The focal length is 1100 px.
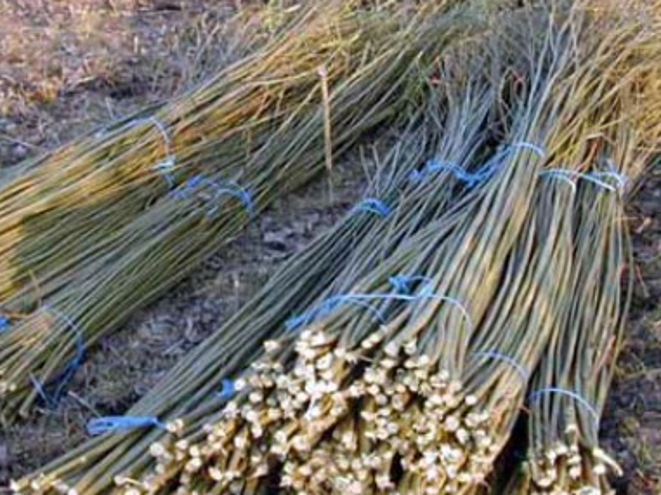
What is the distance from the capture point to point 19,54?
520 cm

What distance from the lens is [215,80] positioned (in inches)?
162

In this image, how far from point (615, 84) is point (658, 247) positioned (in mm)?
684

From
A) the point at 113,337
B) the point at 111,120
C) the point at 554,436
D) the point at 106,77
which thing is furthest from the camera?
the point at 106,77

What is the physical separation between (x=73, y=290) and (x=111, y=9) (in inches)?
107

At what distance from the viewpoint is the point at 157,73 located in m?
5.04

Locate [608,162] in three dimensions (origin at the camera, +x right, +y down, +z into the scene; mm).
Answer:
(937, -288, 3760)

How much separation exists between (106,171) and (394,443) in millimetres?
1649

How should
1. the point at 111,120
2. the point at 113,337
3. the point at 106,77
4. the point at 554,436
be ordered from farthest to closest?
the point at 106,77 → the point at 111,120 → the point at 113,337 → the point at 554,436

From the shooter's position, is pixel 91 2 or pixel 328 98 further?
pixel 91 2

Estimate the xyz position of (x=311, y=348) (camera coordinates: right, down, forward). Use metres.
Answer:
(-0.05, 0.24, 2.62)

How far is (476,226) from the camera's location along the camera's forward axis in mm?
3142

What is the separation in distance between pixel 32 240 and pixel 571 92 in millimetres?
1908

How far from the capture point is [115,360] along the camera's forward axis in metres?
3.44

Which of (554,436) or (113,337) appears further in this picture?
(113,337)

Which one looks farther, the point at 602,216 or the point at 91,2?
the point at 91,2

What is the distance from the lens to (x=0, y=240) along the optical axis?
137 inches

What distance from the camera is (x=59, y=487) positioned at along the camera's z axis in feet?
8.73

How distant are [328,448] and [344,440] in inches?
2.3

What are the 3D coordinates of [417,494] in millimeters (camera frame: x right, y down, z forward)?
(200, 570, 2552)

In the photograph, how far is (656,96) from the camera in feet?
13.7

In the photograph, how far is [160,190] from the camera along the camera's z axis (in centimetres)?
387

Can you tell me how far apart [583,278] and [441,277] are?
60 cm
